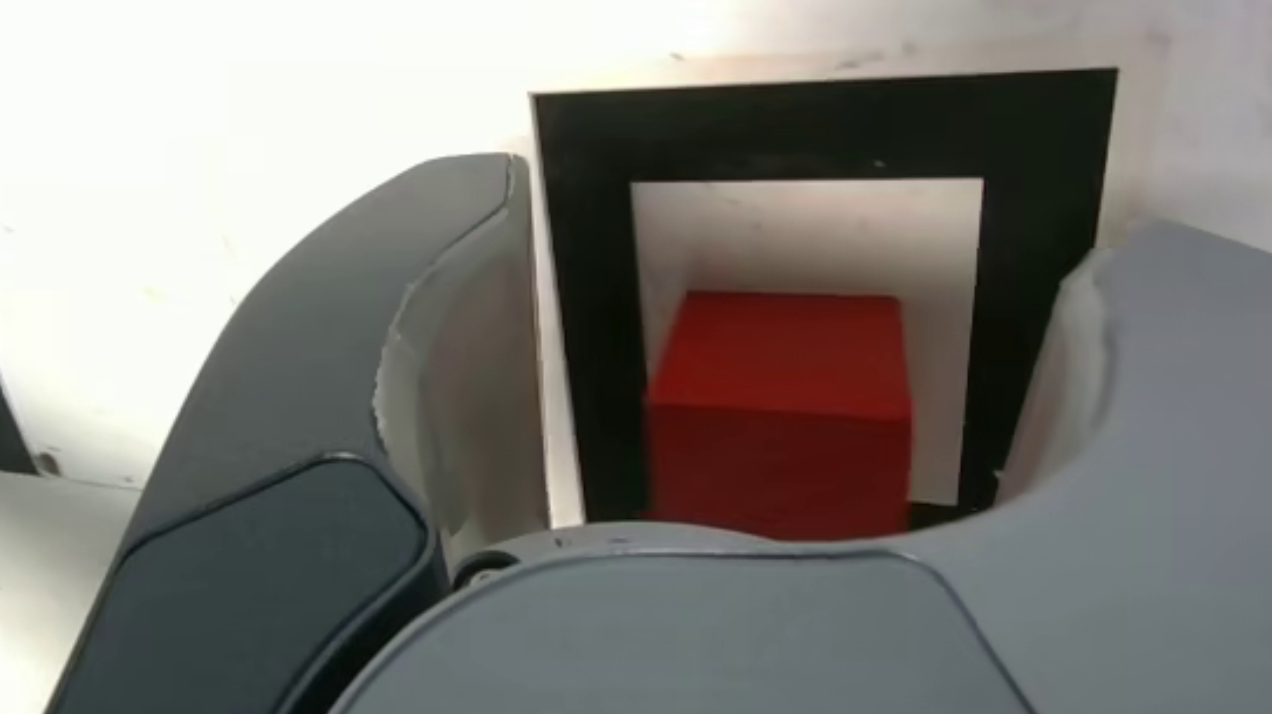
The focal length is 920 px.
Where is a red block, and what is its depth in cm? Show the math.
Position in the image: (778, 406)
Edges: (647, 416), (910, 416)
Size in pixels = 910 - 647 = 263 px
True size: about 4.0 cm
Distance = focal length * true size / size in pixels = 920 * 4.0 / 263 = 14.0 cm
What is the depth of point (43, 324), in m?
0.244
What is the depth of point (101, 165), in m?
0.215
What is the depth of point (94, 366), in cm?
24.5
